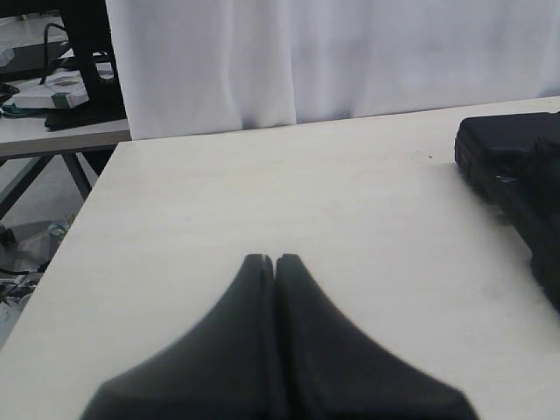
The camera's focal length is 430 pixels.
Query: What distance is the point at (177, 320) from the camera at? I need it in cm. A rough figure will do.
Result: About 36 centimetres.
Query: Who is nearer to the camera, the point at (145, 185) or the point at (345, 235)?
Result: The point at (345, 235).
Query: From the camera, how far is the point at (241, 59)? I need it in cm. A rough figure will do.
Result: About 62 centimetres.
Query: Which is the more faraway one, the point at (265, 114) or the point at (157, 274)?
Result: The point at (265, 114).
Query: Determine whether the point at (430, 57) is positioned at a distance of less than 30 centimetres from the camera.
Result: No.
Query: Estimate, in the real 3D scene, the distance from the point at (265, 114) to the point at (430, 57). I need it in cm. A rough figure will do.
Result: About 26 centimetres.
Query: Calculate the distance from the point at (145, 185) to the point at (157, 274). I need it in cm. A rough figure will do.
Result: About 18 centimetres.
